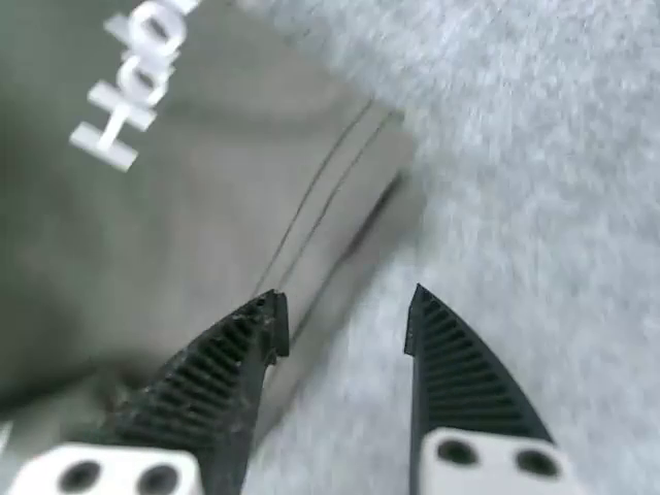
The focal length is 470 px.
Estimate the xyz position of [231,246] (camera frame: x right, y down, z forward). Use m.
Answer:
(-0.033, 0.002, 0.168)

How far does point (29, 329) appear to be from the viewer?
0.568ft

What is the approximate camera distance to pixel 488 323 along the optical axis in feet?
0.596

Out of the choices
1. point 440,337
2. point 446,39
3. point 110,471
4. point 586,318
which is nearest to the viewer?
point 110,471

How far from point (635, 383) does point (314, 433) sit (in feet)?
0.441

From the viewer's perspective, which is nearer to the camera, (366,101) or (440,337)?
(440,337)

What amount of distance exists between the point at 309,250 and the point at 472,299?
6.5 cm

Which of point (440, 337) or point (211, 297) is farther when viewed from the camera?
point (211, 297)

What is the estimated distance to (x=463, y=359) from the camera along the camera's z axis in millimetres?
101

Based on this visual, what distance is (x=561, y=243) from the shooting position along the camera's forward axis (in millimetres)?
172

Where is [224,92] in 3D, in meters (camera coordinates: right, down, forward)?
(-0.032, -0.048, 0.151)

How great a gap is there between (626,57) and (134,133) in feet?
0.531

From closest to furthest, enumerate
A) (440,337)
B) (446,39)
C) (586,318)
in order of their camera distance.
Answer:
(440,337) < (446,39) < (586,318)

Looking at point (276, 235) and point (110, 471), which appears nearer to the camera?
point (110, 471)

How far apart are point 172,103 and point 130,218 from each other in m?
0.043

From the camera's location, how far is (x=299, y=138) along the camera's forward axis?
0.513 feet

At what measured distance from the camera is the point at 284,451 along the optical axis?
19.9 centimetres

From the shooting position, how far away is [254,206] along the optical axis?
0.536ft

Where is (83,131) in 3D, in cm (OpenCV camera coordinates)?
(-7.8, -3.6, 15.3)

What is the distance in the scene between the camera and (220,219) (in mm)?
164

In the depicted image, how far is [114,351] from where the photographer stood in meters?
0.172

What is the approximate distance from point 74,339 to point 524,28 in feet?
0.615

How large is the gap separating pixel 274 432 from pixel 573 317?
12.8cm
